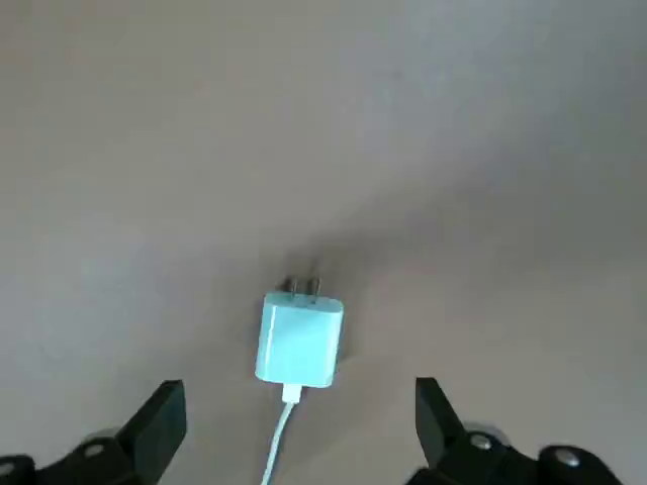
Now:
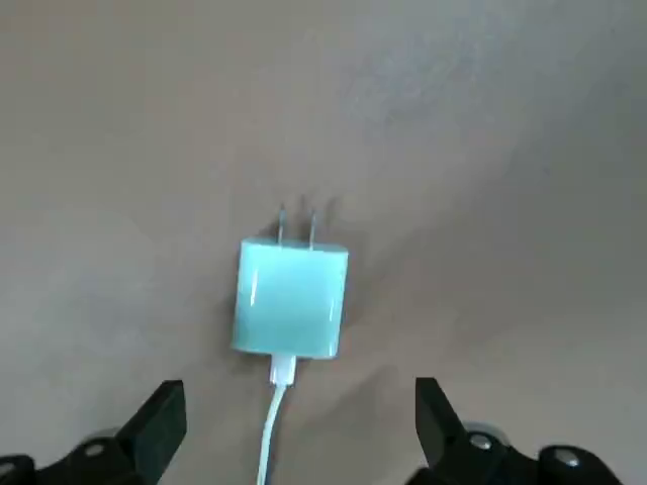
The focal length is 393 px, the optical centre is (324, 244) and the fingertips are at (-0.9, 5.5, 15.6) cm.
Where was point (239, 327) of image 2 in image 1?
[260, 362]
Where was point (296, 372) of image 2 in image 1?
[302, 394]
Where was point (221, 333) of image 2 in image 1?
[247, 348]
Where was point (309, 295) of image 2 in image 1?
[313, 343]
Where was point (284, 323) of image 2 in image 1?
[293, 362]
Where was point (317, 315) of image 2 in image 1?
[318, 357]
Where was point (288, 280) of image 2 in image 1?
[298, 331]
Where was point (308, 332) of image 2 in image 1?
[311, 369]
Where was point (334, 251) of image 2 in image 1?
[332, 311]
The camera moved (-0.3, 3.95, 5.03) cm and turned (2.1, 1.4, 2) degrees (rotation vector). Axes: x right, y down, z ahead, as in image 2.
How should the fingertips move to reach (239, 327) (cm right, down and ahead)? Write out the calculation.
In image 1: (260, 362)
Lens distortion: small
With the camera's turn undone = (260, 362) rotated by (-2.1, -1.4, -2) degrees = (254, 381)
Disparity in y = 381 - 327 = 54 px
Pixels from centre = 381 - 244 = 137 px
Depth = (focal length · move down - pixels from centre · move ahead) / disparity = (393 · 3.95 - 137 · 5.03) / 54 = (1552.35 - 689.11) / 54 = 863.24 / 54 = 16.0 cm
Right of the camera = (x - centre x) · depth / focal length = (239 - 324) · 16.0 / 393 = -3.5 cm
Down from the camera = (y - centre y) · depth / focal length = (327 - 244) · 16.0 / 393 = 3.4 cm
Offset = (right, down, depth) - fingertips = (-3.5, 3.4, 16.0) - (-0.9, 5.5, 15.6) = (-2.6, -2.1, 0.4) cm
Would closing now pinch that exact spot? no
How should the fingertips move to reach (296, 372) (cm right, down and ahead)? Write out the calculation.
In image 1: (302, 394)
Lens distortion: small
With the camera's turn undone = (302, 394) rotated by (-2.1, -1.4, -2) degrees = (298, 412)
Disparity in y = 412 - 372 = 40 px
Pixels from centre = 412 - 244 = 168 px
Depth = (focal length · move down - pixels from centre · move ahead) / disparity = (393 · 3.95 - 168 · 5.03) / 40 = (1552.35 - 845.04) / 40 = 707.31 / 40 = 17.7 cm
Right of the camera = (x - centre x) · depth / focal length = (296 - 324) · 17.7 / 393 = -1.3 cm
Down from the camera = (y - centre y) · depth / focal length = (372 - 244) · 17.7 / 393 = 5.8 cm
Offset = (right, down, depth) - fingertips = (-1.3, 5.8, 17.7) - (-0.9, 5.5, 15.6) = (-0.4, 0.3, 2.1) cm
Would closing now pinch that exact spot? no
